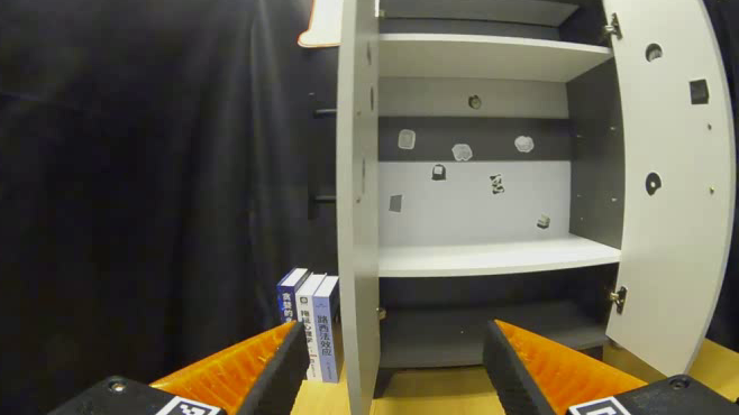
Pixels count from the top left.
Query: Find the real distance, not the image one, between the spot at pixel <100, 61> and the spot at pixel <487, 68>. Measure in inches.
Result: The spot at pixel <100, 61> and the spot at pixel <487, 68> sit about 30.0 inches from each other.
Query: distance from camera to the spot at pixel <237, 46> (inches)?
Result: The range from the camera to the spot at pixel <237, 46> is 34.4 inches.
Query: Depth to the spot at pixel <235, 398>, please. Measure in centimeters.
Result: The camera is separated from the spot at pixel <235, 398> by 9.5 centimeters.
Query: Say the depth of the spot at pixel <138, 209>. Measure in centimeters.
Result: The spot at pixel <138, 209> appears at a camera distance of 67.8 centimeters.
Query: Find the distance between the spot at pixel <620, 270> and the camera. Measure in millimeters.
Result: The camera is separated from the spot at pixel <620, 270> by 512 millimeters.
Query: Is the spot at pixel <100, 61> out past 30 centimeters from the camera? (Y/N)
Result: Y
